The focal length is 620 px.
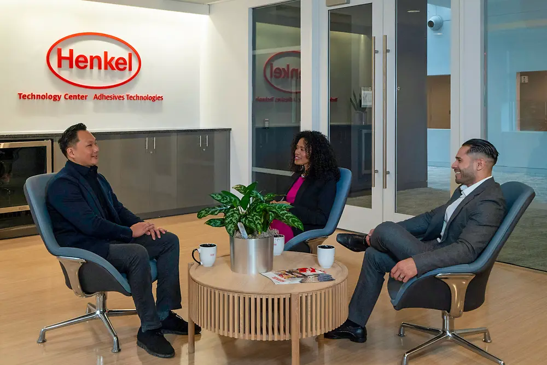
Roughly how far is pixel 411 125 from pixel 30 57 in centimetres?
469

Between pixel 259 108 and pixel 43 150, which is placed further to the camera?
pixel 259 108

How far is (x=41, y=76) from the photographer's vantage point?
7.77 metres

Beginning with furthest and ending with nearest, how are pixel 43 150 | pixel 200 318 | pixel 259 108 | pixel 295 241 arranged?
pixel 259 108, pixel 43 150, pixel 295 241, pixel 200 318

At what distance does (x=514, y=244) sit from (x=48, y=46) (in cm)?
594

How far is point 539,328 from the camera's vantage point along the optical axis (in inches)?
166

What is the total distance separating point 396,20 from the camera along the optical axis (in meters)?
6.64

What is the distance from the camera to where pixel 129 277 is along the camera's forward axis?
380 cm

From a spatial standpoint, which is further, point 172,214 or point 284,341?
point 172,214

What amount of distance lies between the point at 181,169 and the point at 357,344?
508cm

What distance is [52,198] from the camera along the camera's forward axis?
387 cm

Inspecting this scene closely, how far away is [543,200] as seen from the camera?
5605mm

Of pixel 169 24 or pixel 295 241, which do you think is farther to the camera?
pixel 169 24

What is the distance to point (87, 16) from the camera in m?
8.12

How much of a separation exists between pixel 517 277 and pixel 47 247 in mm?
3997

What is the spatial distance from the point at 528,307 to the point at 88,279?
320 cm

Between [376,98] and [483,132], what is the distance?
1342mm

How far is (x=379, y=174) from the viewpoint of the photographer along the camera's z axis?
692 centimetres

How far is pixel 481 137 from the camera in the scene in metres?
5.93

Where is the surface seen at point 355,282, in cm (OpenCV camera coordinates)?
(71, 86, 533)

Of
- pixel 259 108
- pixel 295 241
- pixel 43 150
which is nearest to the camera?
pixel 295 241

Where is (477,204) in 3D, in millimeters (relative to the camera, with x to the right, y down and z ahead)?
(1173, 129, 3561)

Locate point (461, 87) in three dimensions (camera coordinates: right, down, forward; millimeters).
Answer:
(1835, -922, 6039)
